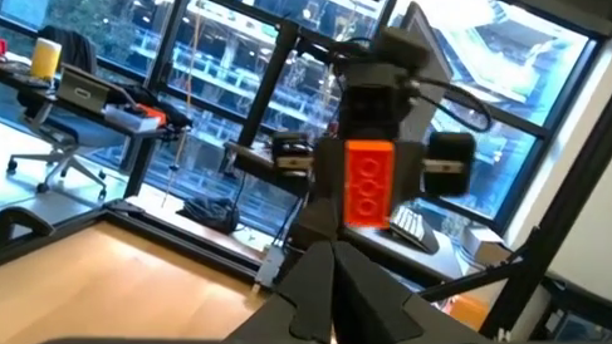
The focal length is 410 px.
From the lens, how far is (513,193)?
336.6 centimetres

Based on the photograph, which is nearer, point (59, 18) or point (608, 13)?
point (608, 13)

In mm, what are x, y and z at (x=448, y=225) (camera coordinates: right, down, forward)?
(1206, 457, 3478)

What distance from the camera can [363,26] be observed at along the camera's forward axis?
3.43 metres

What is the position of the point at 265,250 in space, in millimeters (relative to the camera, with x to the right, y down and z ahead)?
(-89, 173, 884)

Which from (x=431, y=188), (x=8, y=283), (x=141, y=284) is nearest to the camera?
(x=431, y=188)

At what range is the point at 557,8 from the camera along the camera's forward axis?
3009mm

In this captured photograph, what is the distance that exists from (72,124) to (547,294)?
3.72 meters

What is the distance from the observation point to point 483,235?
3176 millimetres

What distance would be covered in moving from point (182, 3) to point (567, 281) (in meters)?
3.69

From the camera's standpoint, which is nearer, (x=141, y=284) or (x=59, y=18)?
(x=141, y=284)

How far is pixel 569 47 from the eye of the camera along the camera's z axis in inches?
126.54

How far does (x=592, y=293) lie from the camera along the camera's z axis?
2829 mm

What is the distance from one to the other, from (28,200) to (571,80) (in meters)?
3.96

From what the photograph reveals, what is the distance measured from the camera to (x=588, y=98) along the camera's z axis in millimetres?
2907

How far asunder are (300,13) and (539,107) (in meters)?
2.07

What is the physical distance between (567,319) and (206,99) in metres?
3.31

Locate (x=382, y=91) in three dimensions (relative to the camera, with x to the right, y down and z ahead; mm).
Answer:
(73, -77, 396)

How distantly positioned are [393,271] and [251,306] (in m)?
0.55

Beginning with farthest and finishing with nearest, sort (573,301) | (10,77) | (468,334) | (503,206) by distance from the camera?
(503,206)
(573,301)
(10,77)
(468,334)

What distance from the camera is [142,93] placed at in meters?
2.30

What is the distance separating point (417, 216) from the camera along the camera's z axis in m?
1.56

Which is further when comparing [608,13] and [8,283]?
[608,13]
